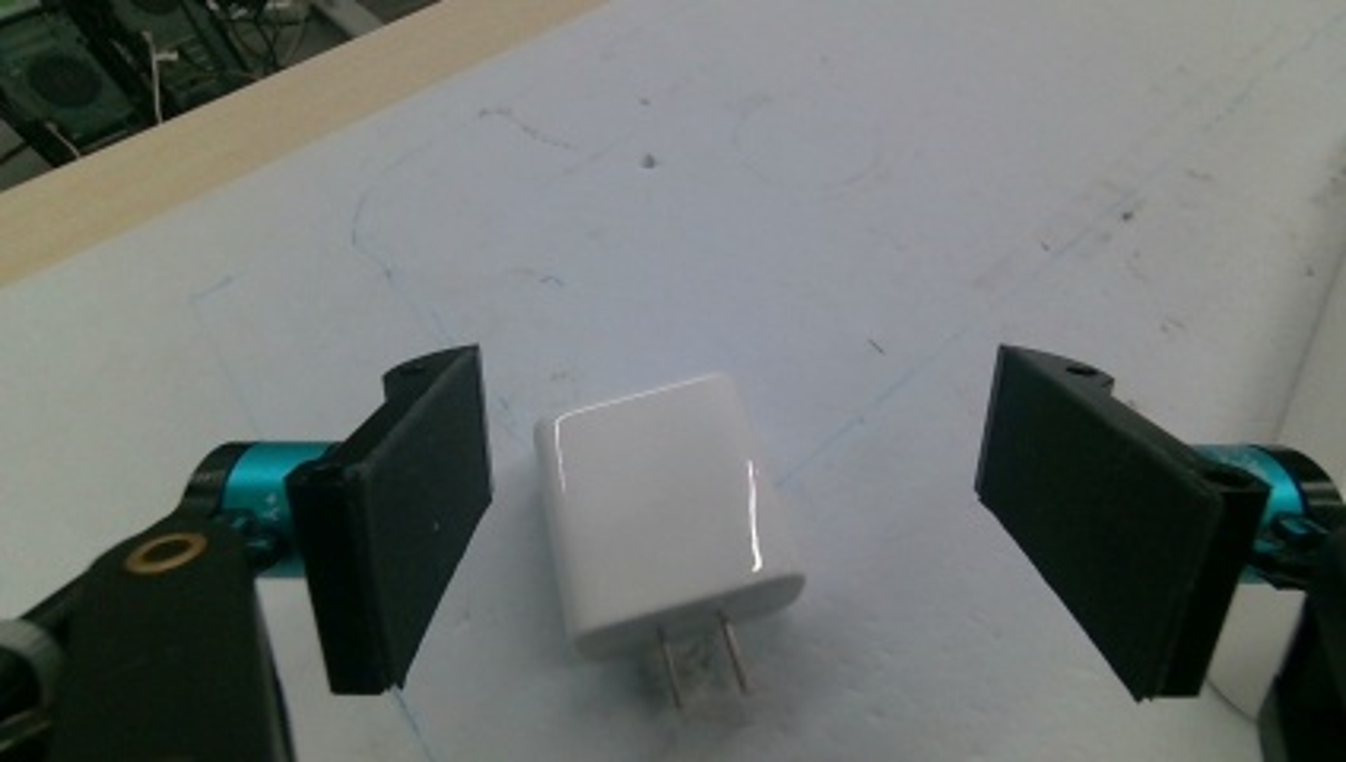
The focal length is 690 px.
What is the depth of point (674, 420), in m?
0.15
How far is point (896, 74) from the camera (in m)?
0.25
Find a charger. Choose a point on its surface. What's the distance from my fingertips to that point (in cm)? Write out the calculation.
Where the fingertips would meet: pixel (734, 393), depth ≈ 11.2 cm
Charger: pixel (674, 554), depth ≈ 13.2 cm
Ahead = object depth − fingertip depth = 13.2 − 11.2 = 2.0 cm
Right of the fingertips ≈ -1.0 cm
Down from the fingertips ≈ 3.1 cm
Straight-line distance = √(ahead² + right² + down²) = √(2.0² + (-1.0)² + 3.1²) = 3.8 cm
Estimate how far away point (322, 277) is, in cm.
21.5
